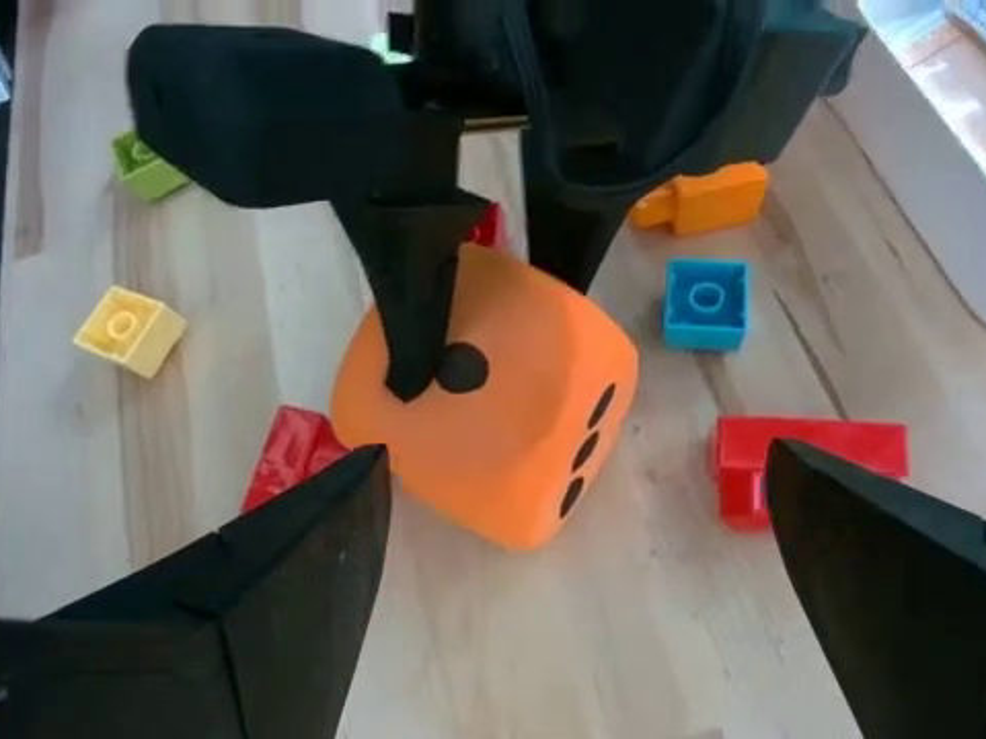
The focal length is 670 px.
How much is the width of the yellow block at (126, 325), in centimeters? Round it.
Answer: 4 centimeters.
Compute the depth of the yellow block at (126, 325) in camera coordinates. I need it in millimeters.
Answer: 306 millimeters.
